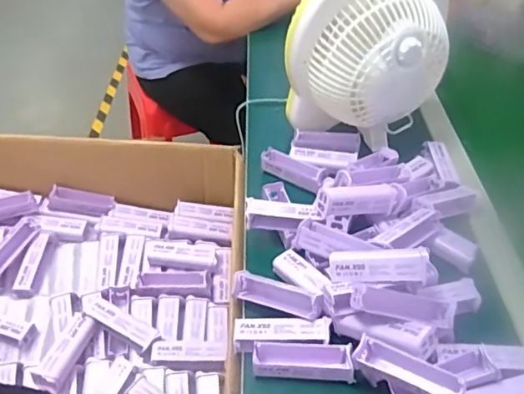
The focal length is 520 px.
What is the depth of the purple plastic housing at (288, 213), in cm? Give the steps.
Opposite edges: (244, 213), (321, 218)
Real size: about 9.4 cm
Size in pixels = sqrt((321 - 244)^2 + (218 - 213)^2) = 77 px
Distance = focal length * real size / size in pixels = 520 * 9.4 / 77 = 63.5 cm
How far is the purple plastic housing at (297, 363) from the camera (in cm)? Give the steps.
Opposite edges: (252, 361), (353, 364)
Real size: about 10.1 cm
Size in pixels = sqrt((353 - 252)^2 + (364 - 361)^2) = 101 px
Distance = focal length * real size / size in pixels = 520 * 10.1 / 101 = 52.0 cm
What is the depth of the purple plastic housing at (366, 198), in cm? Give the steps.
Opposite edges: (315, 202), (406, 198)
Real size: about 11.1 cm
Size in pixels = sqrt((406 - 315)^2 + (202 - 198)^2) = 91 px
Distance = focal length * real size / size in pixels = 520 * 11.1 / 91 = 63.4 cm
